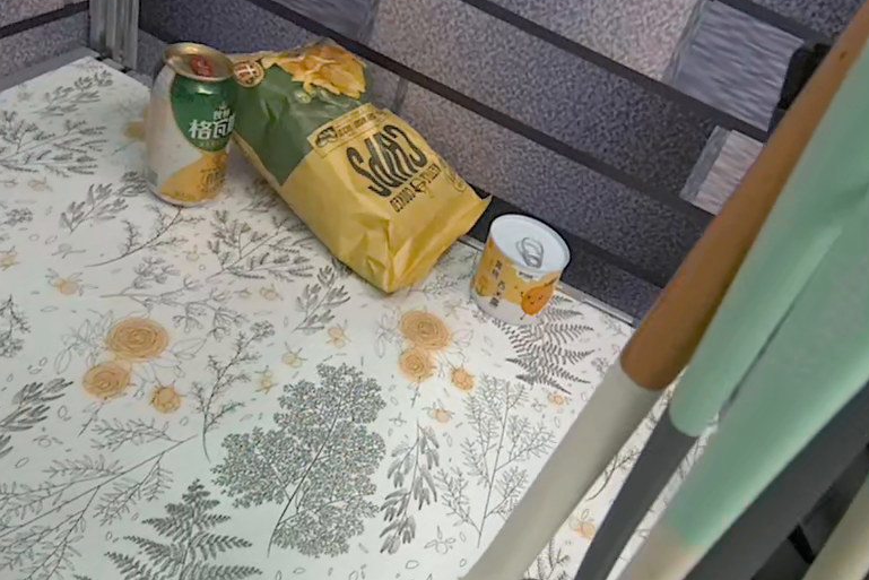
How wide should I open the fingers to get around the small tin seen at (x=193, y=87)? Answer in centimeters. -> ~6.9 centimetres.
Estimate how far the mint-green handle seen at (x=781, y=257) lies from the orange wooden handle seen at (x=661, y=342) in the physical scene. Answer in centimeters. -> ~4.3 centimetres.
